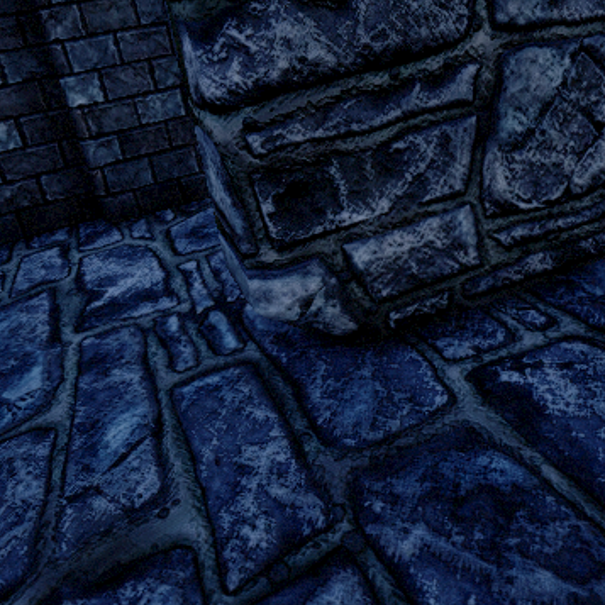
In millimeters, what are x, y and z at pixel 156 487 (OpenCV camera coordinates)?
(-385, 470, 1513)

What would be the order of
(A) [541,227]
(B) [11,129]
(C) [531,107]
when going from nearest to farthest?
(C) [531,107], (A) [541,227], (B) [11,129]

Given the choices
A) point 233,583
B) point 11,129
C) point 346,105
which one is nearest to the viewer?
point 233,583

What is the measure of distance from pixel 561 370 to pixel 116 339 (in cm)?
159

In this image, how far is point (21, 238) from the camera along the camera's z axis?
343cm

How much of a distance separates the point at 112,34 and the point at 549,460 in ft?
9.77

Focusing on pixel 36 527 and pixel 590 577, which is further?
pixel 36 527

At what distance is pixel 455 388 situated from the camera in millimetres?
1645

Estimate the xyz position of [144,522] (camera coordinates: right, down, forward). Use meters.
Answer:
(-0.39, 0.52, 1.42)

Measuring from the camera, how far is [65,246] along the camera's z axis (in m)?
3.19

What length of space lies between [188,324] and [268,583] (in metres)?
1.14

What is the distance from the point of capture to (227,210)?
1.65 meters

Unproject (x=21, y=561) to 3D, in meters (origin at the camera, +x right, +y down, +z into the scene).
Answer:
(-0.67, 0.60, 1.39)

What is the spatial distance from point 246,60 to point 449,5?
2.01 feet

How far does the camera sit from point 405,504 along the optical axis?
53.1 inches

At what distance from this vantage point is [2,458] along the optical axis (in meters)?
1.70

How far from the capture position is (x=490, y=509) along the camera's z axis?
1305 millimetres

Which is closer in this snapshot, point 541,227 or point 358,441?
point 358,441

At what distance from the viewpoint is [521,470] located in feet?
4.52

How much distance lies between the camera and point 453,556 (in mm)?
1227

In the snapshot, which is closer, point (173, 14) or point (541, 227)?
point (173, 14)

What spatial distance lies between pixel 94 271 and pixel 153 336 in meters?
0.86

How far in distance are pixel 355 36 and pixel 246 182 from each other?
1.63ft
